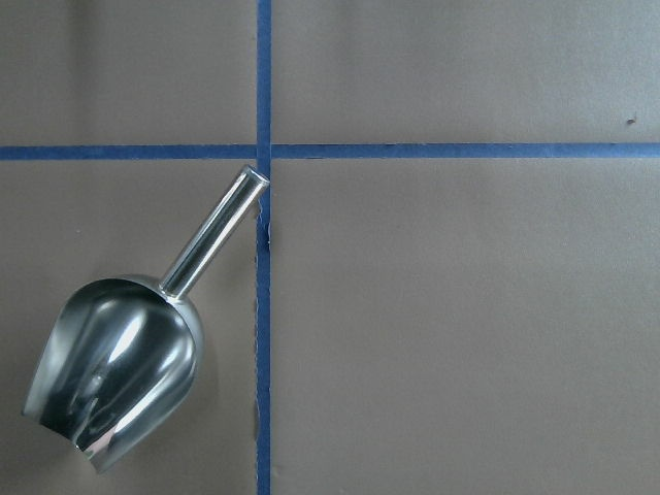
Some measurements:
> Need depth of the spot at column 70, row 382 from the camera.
Maybe 31.2 cm.
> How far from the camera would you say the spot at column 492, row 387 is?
The camera is 34.0 cm from the spot at column 492, row 387.
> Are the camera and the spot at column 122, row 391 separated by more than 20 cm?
yes
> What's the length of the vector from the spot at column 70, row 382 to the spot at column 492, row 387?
~28.7 cm
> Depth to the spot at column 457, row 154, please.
Somewhere near 33.7 cm.
